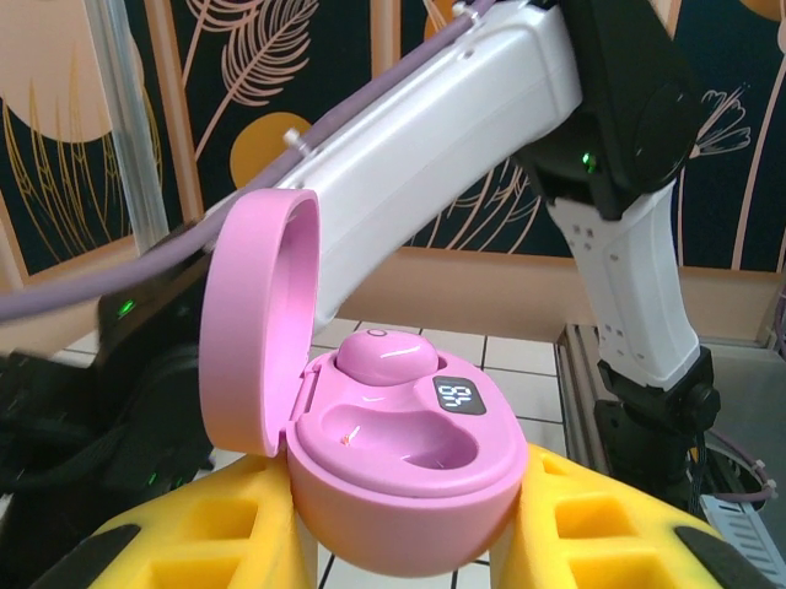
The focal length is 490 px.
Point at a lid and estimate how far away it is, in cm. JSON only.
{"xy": [252, 319], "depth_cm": 5.9}
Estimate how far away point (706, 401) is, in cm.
40.5
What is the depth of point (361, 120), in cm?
20.7
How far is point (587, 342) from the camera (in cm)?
72.4
